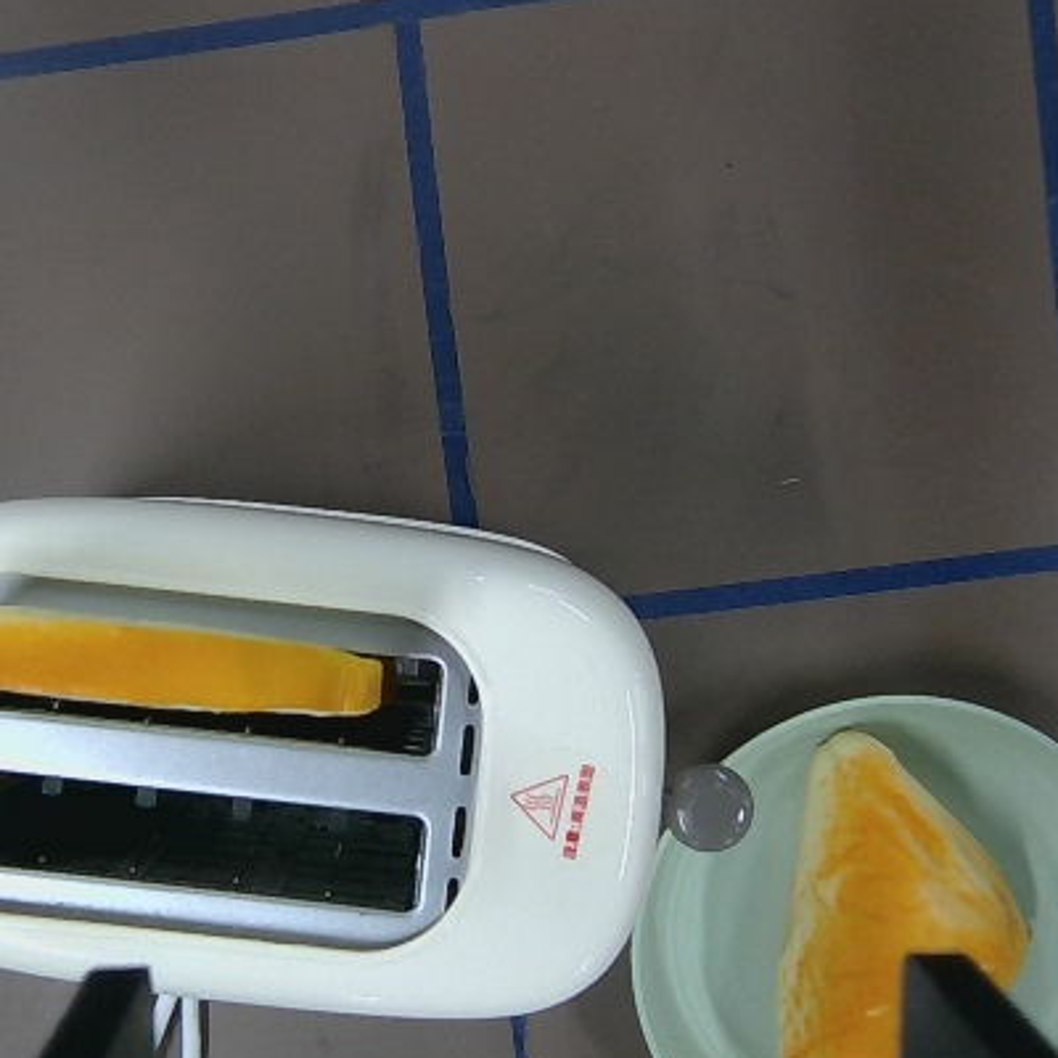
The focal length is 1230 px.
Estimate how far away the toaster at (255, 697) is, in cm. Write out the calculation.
Physical size ≈ 13.1 cm
Edges: (225, 997), (274, 508)
Size in pixels = √((274 − 225)² + (997 − 508)²) = 491 px
Distance = focal length × physical size / size in pixels = 1230 × 13.1 / 491 = 32.8 cm
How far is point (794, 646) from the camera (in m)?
0.480
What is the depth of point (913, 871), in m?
0.439
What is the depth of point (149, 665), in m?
0.245
